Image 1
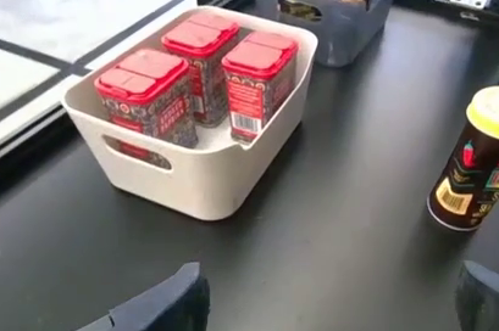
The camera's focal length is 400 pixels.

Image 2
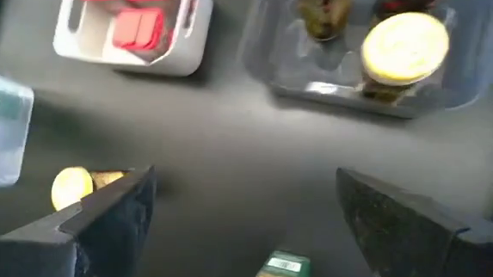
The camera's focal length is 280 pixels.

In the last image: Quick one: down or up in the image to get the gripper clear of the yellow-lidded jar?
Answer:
down
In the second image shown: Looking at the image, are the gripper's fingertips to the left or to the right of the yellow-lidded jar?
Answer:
left
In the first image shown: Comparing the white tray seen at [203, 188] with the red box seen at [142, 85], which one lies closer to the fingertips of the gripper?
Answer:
the white tray
